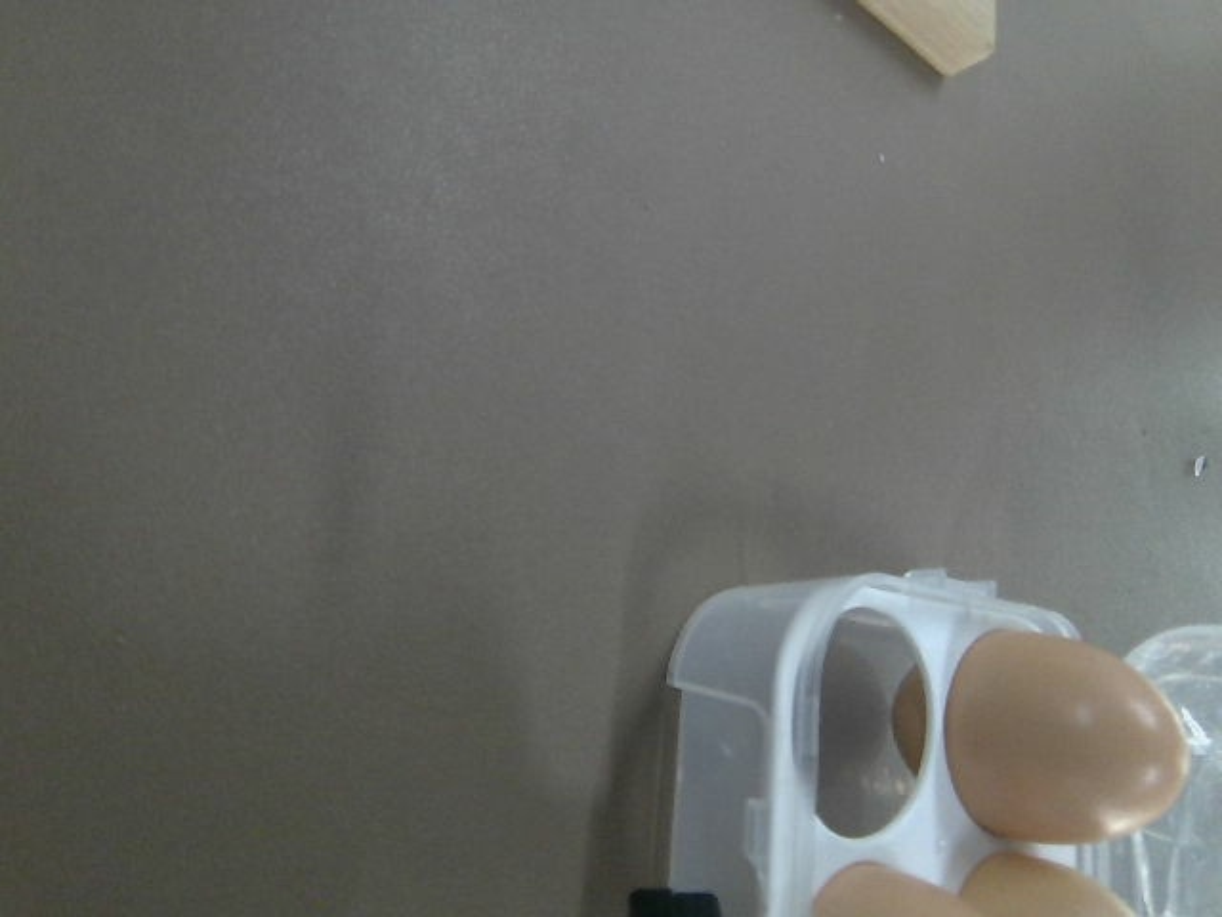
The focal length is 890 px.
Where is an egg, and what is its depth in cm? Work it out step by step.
Location: (1066, 749)
Opposite edges: (1054, 842), (1079, 643)
Size in the image = sqrt((1079 - 1054)^2 + (842 - 643)^2) = 201 px
Physical size: about 3.9 cm
Distance from the camera = focal length * physical size / size in the image = 890 * 3.9 / 201 = 17.3 cm
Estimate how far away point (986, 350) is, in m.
0.27
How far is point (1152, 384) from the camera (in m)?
0.34
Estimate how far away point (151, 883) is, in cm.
11.9
